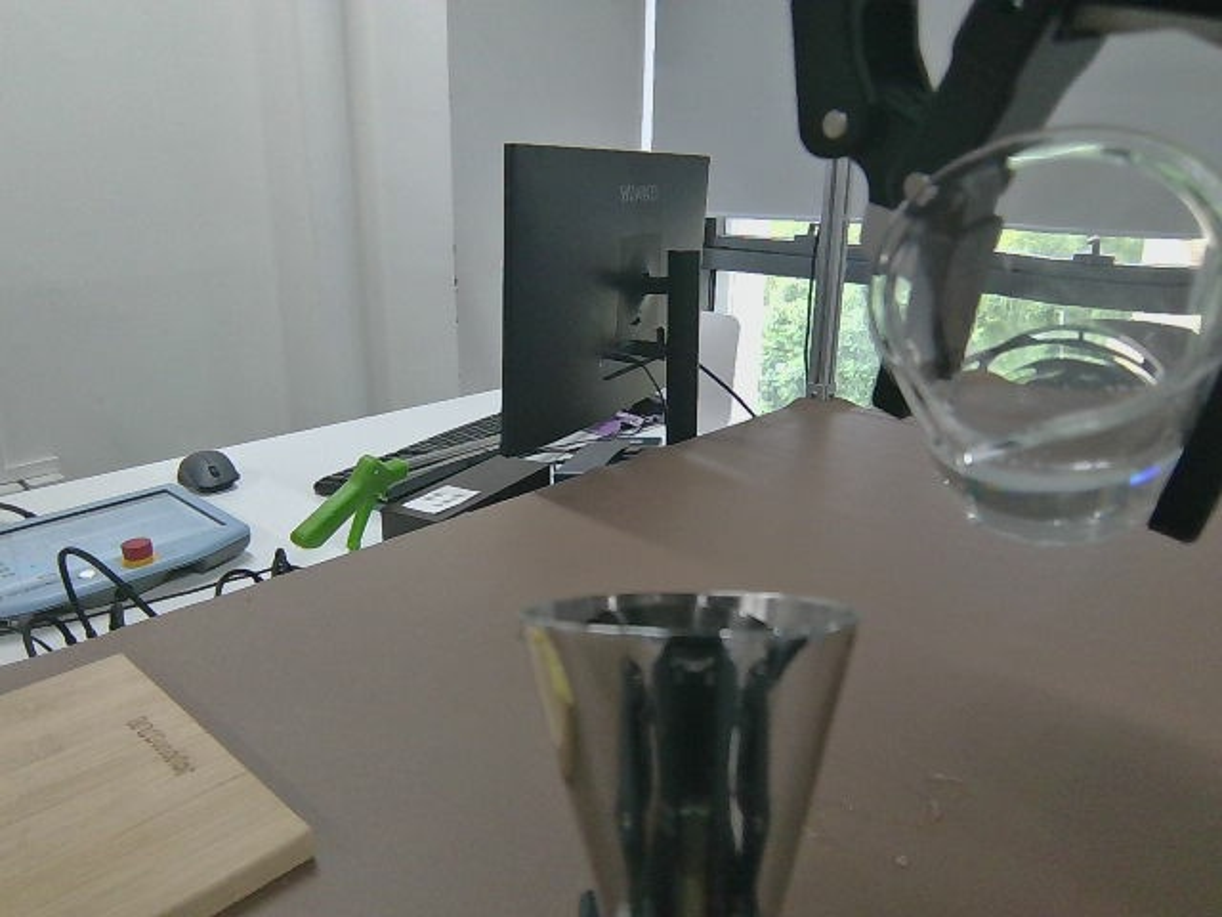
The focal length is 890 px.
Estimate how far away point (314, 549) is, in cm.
102.1
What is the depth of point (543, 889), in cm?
41.7
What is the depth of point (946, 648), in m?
0.638
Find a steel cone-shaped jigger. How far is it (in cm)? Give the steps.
Position in the image: (690, 705)
Edges: (558, 754), (820, 754)
Size in the image = 820 - 558 = 262 px
True size: about 4.3 cm
Distance = focal length * true size / size in the image = 890 * 4.3 / 262 = 14.6 cm
